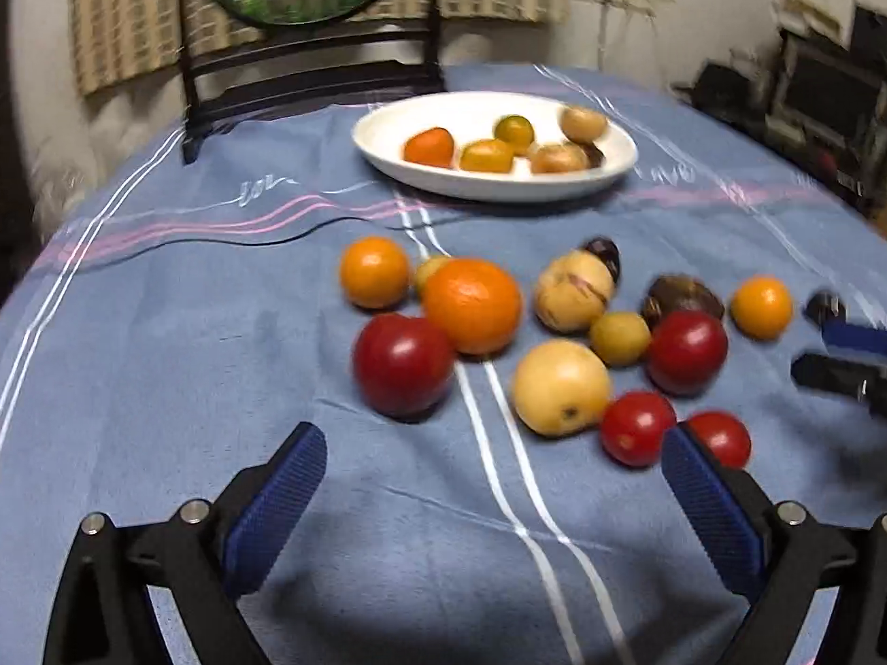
Operator: Which is it for the small yellow fruit at (618, 338) to reach the white plate at (466, 115): farther from the camera, or closer to it?
Robot: Farther.
Operator: which direction does the small yellow fruit at (618, 338) need to be dragged to reach the white plate at (466, 115), right or left?
Robot: Left.
Operator: To reach the small yellow fruit at (618, 338) in this image, which way should the white plate at (466, 115) go vertically?
Robot: Down.
Operator: In the picture, does the path from the tan fruit at (561, 391) to the white plate at (466, 115) go down or up?
Robot: Up.
Operator: What depth direction, closer to the camera or farther from it, takes the white plate at (466, 115) to the tan fruit at (561, 391)?
Robot: Closer.
Operator: Would a 6 cm gap between the fingers be too small for the tan fruit at (561, 391)? (Y/N)
Robot: N.
